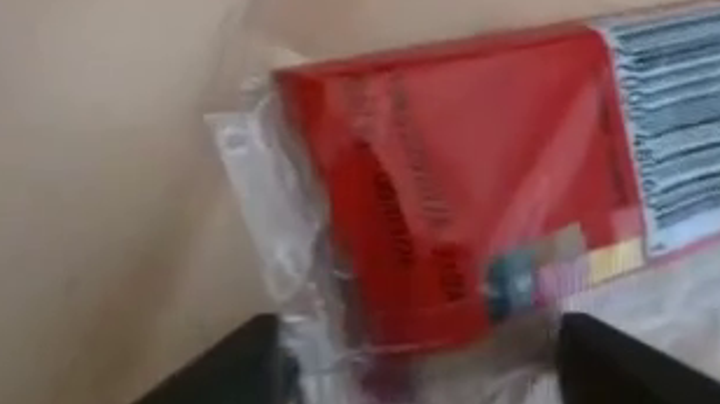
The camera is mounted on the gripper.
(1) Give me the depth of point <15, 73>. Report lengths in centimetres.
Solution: Approximately 8.0 centimetres
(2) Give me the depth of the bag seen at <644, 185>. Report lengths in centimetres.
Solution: Approximately 9.9 centimetres
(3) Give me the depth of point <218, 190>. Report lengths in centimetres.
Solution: Approximately 8.6 centimetres
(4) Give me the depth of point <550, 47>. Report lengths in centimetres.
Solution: Approximately 9.5 centimetres
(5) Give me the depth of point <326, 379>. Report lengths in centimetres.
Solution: Approximately 9.0 centimetres
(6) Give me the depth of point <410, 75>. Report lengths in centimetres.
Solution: Approximately 8.7 centimetres
